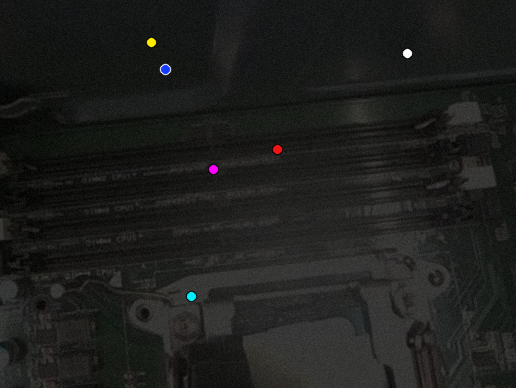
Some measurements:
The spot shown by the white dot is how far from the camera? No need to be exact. 6 inches
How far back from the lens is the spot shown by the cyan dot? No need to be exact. 7 inches
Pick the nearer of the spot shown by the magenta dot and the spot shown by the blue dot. the spot shown by the blue dot
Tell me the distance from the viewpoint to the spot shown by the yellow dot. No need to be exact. 5 inches
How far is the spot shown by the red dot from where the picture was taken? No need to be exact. 7 inches
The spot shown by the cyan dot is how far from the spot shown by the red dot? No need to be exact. 2 inches
